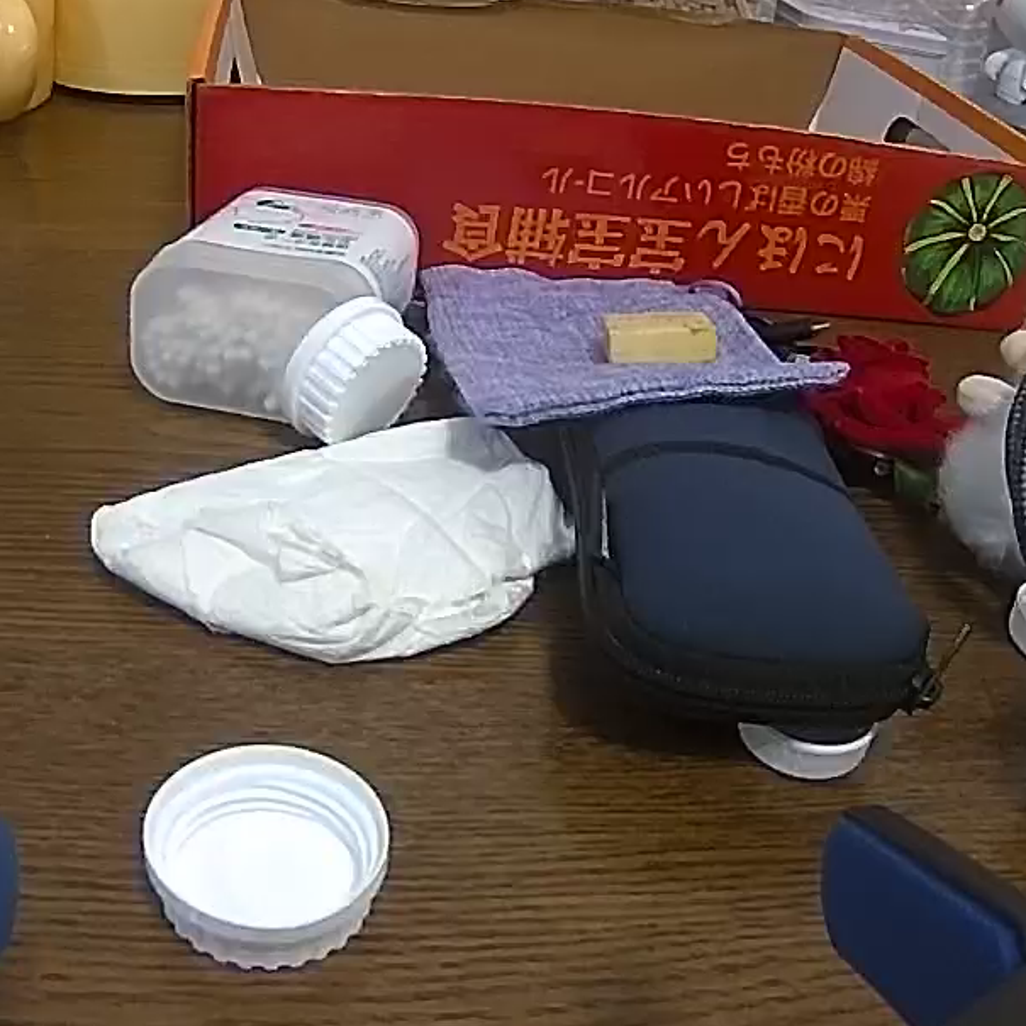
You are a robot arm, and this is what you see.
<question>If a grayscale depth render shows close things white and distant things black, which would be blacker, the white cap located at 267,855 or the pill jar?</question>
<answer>the pill jar</answer>
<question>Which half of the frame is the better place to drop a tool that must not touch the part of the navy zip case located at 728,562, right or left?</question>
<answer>left</answer>
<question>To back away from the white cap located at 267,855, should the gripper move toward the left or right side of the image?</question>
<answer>right</answer>
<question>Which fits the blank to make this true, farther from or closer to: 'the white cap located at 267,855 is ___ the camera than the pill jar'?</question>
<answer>closer to</answer>
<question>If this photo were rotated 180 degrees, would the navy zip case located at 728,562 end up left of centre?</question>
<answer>yes</answer>
